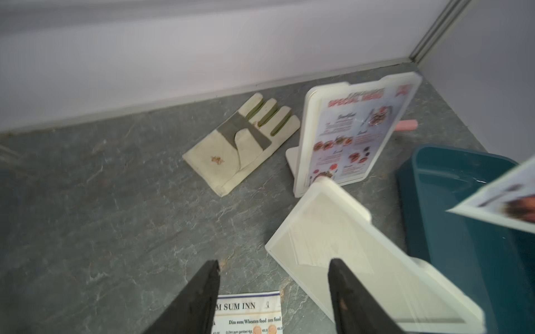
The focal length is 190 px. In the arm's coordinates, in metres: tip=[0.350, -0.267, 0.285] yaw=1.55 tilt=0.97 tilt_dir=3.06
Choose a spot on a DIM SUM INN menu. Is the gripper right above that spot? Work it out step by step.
DIM SUM INN menu: pixel (249, 313)
Going straight down, the gripper lands at: (256, 272)
Offset right in the image ≈ -0.008 m
Offset up in the image ≈ -0.056 m
Image right, in the arm's axes = (cos(yaw), sin(yaw)) = (cos(1.55), sin(1.55)) = (0.021, 1.000)
Image up, in the arm's axes = (-sin(yaw), cos(yaw)) = (-1.000, 0.021)
Move = offset right · image right + offset up · image up = -0.008 · (0.021, 1.000) + (-0.056) · (-1.000, 0.021) = (0.056, -0.009) m
New position = tip + move = (0.350, -0.267) + (0.056, -0.009) = (0.406, -0.276) m
Length of the move = √(0.056² + (-0.009)²) = 0.057 m
Lined up (within 0.02 m)? 0.057 ≥ 0.02, so no
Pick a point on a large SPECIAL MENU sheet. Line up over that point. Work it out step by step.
Large SPECIAL MENU sheet: pixel (357, 116)
Going straight down, the gripper lands at: (256, 272)
Offset right in the image ≈ 0.138 m
Offset up in the image ≈ 0.189 m
Image right, in the arm's axes = (cos(yaw), sin(yaw)) = (cos(1.55), sin(1.55)) = (0.021, 1.000)
Image up, in the arm's axes = (-sin(yaw), cos(yaw)) = (-1.000, 0.021)
Move = offset right · image right + offset up · image up = 0.138 · (0.021, 1.000) + 0.189 · (-1.000, 0.021) = (-0.186, 0.142) m
New position = tip + move = (0.350, -0.267) + (-0.186, 0.142) = (0.164, -0.125) m
Length of the move = √((-0.186)² + 0.142²) = 0.234 m
Lined up to begin with (within 0.02 m)? 0.234 ≥ 0.02, so no
